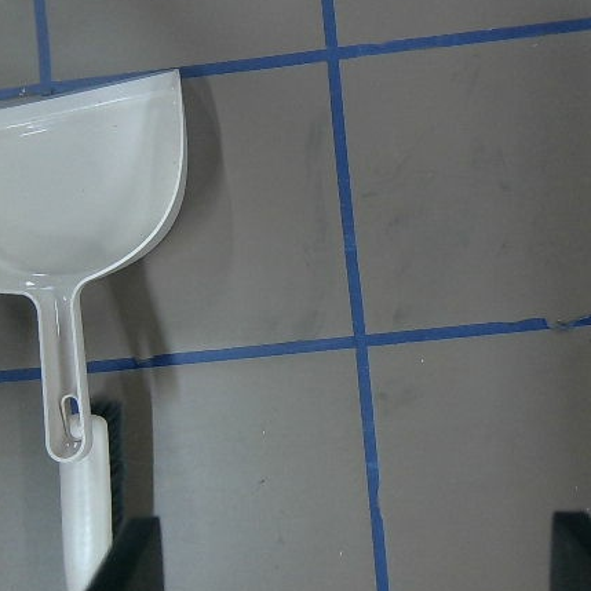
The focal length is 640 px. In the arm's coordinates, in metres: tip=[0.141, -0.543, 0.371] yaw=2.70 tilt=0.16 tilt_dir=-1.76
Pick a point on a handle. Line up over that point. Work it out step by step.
Handle: pixel (61, 334)
Spot straight below the gripper: (345, 392)
Offset right in the image ≈ -0.208 m
Offset up in the image ≈ 0.053 m
Image right, in the arm's axes = (cos(yaw), sin(yaw)) = (cos(2.70), sin(2.70)) = (-0.904, 0.427)
Image up, in the arm's axes = (-sin(yaw), cos(yaw)) = (-0.427, -0.904)
Move = offset right × image right + offset up × image up = -0.208 × (-0.904, 0.427) + 0.053 × (-0.427, -0.904) = (0.165, -0.137) m
Target = tip + move = (0.141, -0.543) + (0.165, -0.137) = (0.306, -0.680) m
Length of the move = √(0.165² + (-0.137)²) = 0.214 m
Lined up before the move (within 0.02 m)? 0.214 ≥ 0.02, so no
